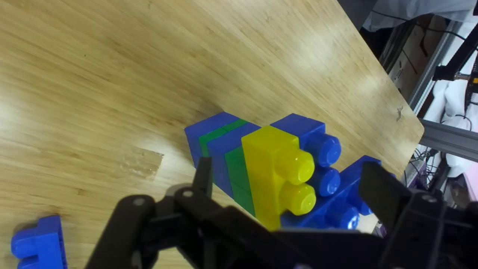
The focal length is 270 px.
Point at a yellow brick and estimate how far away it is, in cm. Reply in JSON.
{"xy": [279, 164], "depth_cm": 20.6}
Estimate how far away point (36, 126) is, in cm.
25.1
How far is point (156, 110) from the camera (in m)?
0.314
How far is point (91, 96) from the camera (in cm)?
27.0
